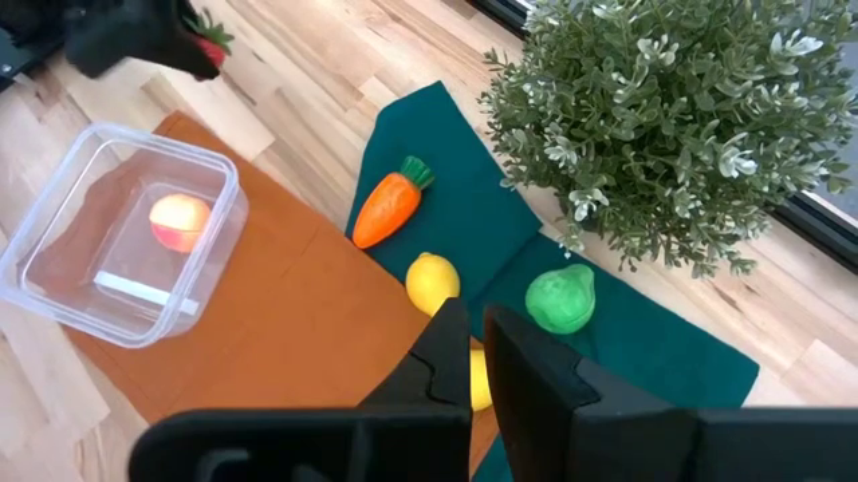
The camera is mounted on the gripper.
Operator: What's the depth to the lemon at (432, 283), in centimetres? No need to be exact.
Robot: 34 centimetres.
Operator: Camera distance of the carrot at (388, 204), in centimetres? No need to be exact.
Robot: 37 centimetres.
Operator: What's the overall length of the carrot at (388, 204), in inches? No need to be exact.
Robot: 4 inches.
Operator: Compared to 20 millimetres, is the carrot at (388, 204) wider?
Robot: Yes.
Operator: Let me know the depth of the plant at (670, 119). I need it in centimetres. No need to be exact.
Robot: 21 centimetres.
